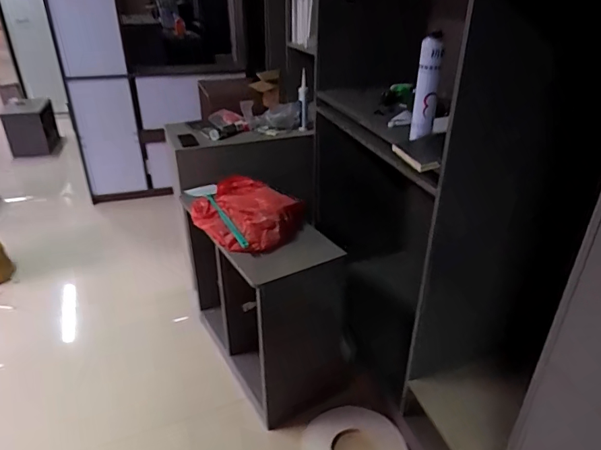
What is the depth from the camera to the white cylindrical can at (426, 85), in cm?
132.9
